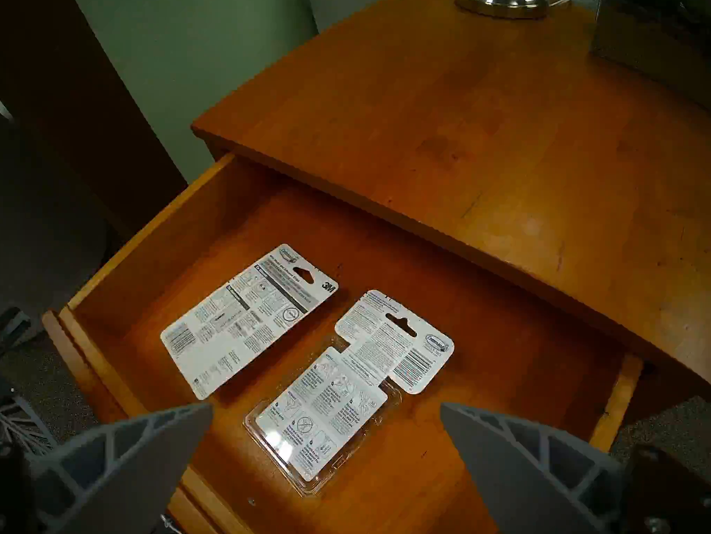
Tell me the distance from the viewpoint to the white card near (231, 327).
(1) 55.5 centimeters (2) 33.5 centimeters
(2) 33.5 centimeters
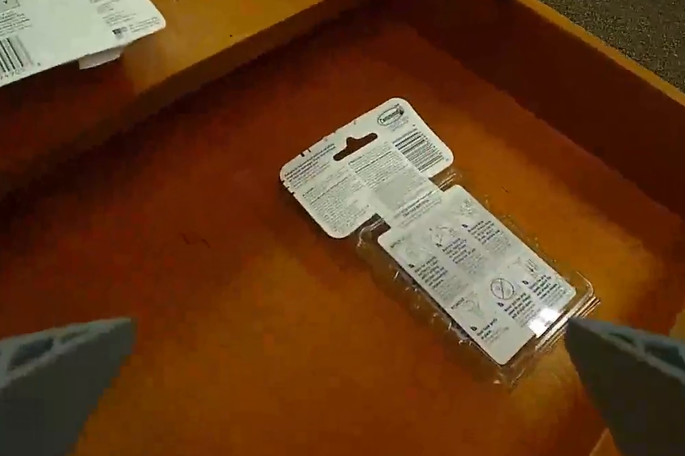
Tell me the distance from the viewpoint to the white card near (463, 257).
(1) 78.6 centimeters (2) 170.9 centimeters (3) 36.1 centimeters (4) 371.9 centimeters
(3) 36.1 centimeters
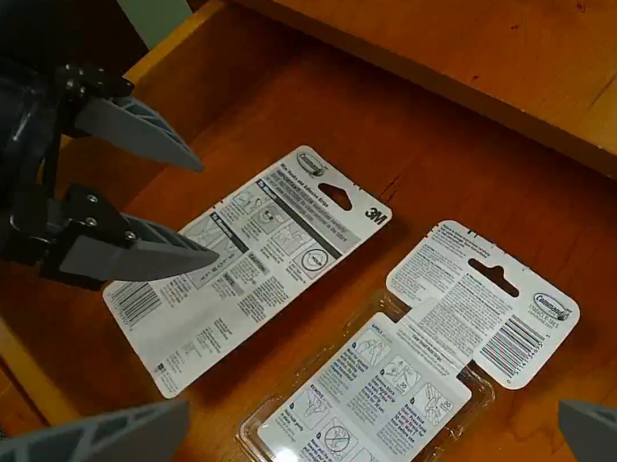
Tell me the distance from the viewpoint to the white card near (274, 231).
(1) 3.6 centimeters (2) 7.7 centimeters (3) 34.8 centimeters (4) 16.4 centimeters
(3) 34.8 centimeters
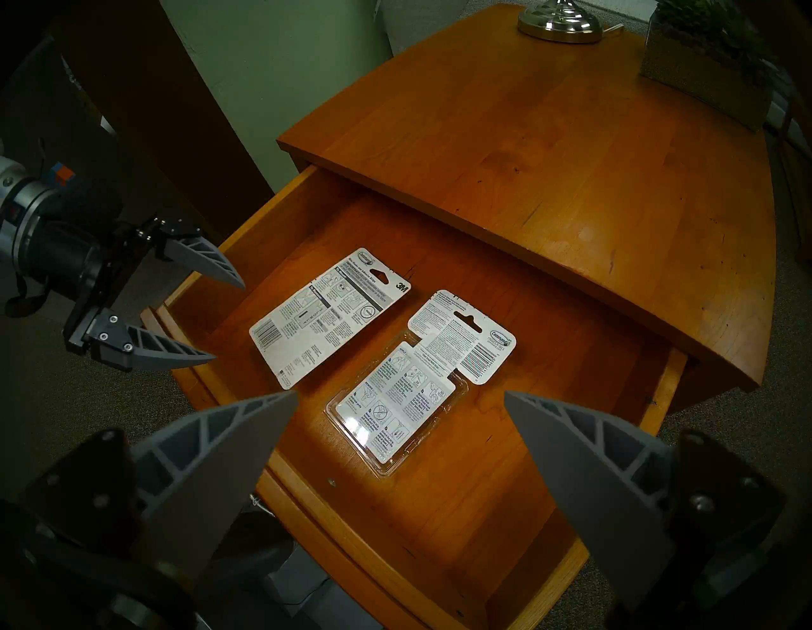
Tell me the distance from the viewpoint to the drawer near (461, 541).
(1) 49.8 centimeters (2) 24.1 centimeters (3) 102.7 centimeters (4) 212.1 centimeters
(2) 24.1 centimeters
